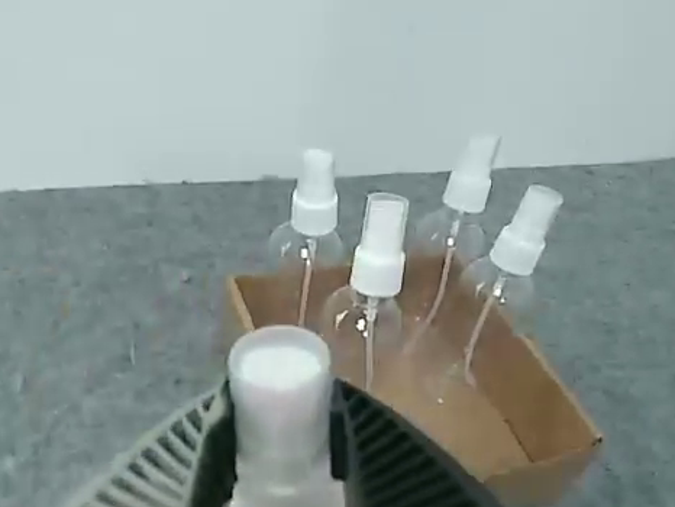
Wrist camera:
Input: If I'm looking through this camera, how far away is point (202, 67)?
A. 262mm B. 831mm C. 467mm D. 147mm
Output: C.
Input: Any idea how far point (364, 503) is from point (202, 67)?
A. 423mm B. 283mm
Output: A.
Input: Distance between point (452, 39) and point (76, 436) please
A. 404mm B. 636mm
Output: A.
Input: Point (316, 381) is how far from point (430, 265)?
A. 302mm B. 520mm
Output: A.
